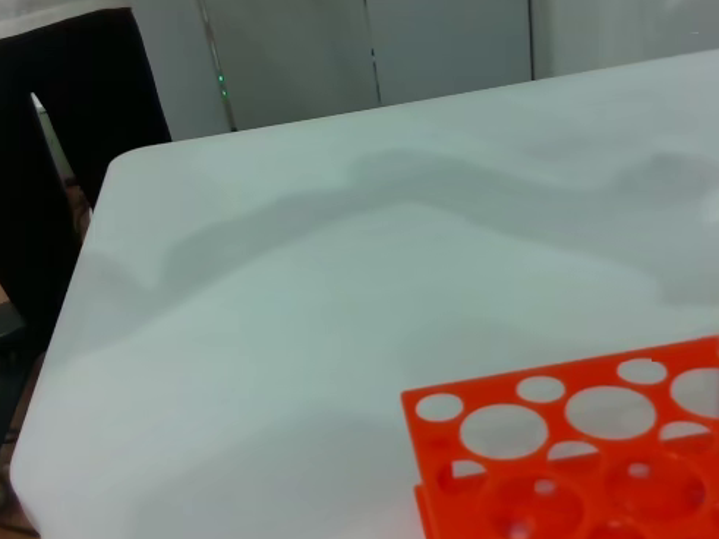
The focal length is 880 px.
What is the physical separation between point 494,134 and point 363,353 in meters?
0.290

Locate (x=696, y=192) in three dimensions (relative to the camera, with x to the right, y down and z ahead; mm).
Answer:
(215, -49, 566)

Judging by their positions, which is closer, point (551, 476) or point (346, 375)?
point (551, 476)

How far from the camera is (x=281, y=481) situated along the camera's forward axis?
382mm

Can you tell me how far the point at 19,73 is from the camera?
1201 millimetres

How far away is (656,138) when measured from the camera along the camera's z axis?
64.4cm

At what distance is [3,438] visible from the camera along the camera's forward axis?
5.423 feet

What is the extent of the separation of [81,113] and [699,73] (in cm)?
86.2

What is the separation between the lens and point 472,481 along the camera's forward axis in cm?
28.8

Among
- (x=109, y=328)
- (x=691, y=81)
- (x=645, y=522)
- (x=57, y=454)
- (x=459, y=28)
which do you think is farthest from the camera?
(x=459, y=28)

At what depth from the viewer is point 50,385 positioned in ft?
1.519

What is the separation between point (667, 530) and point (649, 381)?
2.76 inches

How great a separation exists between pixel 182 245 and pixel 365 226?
120mm

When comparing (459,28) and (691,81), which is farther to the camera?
(459,28)

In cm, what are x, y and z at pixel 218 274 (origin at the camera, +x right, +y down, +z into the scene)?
(-8.6, 0.3, 54.3)

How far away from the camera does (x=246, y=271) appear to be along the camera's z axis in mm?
543

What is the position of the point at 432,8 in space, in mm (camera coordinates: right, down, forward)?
(150, -533, 1829)

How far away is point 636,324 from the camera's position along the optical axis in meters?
0.450

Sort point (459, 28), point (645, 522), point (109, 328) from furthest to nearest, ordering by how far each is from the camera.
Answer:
point (459, 28), point (109, 328), point (645, 522)

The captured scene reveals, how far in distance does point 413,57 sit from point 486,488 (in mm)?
1690

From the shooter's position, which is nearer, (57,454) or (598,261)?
(57,454)

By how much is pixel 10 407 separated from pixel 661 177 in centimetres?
147.1

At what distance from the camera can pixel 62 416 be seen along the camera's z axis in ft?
1.440
